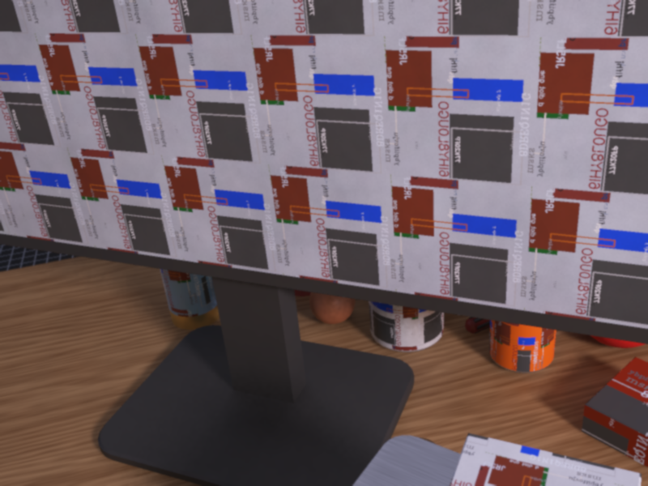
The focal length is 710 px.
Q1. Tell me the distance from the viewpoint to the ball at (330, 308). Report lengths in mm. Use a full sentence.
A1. From the viewpoint of this photo, the ball at (330, 308) is 649 mm away.

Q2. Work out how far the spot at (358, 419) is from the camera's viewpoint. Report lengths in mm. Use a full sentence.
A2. The distance from the camera to the spot at (358, 419) comes out to 547 mm.

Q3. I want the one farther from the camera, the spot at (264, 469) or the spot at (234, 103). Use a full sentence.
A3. Measured from the camera, the farther of the spot at (264, 469) and the spot at (234, 103) is the spot at (264, 469).

